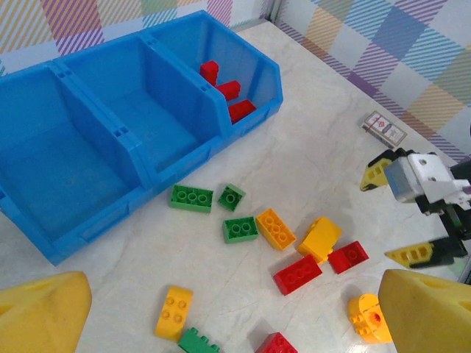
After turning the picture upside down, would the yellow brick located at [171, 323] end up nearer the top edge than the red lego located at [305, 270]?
yes
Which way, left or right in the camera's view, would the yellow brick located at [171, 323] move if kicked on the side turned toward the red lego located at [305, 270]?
left
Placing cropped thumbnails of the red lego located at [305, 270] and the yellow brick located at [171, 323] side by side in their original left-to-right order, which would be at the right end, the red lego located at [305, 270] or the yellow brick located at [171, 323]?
the red lego
